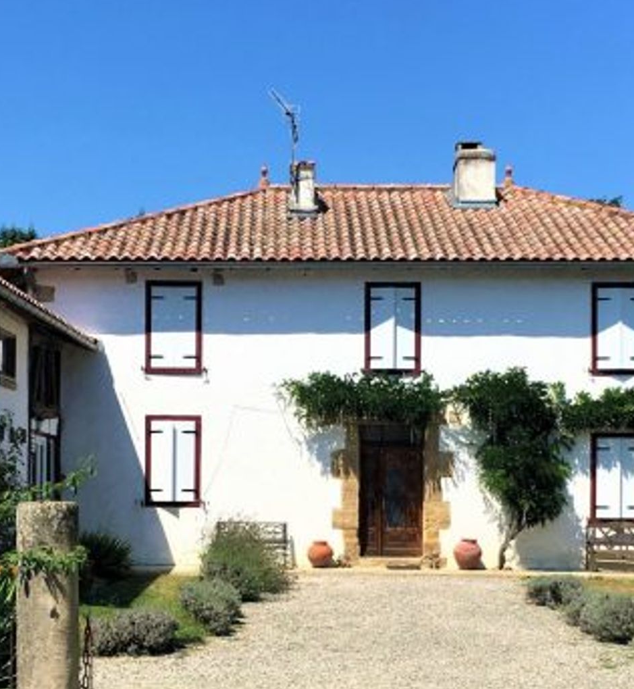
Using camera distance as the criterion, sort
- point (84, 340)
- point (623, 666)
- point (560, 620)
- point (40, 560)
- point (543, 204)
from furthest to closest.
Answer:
point (543, 204), point (84, 340), point (560, 620), point (623, 666), point (40, 560)

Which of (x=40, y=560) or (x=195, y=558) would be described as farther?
(x=195, y=558)

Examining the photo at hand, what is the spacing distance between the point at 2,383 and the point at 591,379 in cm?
1028

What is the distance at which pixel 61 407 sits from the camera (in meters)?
22.0

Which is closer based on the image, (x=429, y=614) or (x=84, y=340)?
(x=429, y=614)

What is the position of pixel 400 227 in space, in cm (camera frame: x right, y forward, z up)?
(156, 2339, 219)

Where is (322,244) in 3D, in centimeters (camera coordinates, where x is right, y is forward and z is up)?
(10, 2240, 180)

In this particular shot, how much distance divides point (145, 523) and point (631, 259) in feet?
31.5

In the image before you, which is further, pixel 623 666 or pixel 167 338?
pixel 167 338

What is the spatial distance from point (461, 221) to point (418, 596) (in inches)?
331

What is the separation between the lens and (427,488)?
863 inches

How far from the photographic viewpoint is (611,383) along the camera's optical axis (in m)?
22.0

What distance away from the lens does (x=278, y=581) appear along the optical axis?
18.3m

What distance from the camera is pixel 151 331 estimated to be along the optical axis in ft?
72.6

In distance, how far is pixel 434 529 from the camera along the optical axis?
21858 mm

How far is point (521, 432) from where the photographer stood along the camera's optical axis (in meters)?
21.6

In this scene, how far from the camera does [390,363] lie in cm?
2211

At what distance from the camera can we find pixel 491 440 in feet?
71.7

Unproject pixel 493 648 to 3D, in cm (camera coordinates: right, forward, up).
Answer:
(181, 1288, -312)

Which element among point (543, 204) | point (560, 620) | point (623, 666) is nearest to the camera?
point (623, 666)

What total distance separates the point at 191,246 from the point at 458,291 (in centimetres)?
483

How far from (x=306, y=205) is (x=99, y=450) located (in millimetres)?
6213

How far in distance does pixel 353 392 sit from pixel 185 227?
4.57m
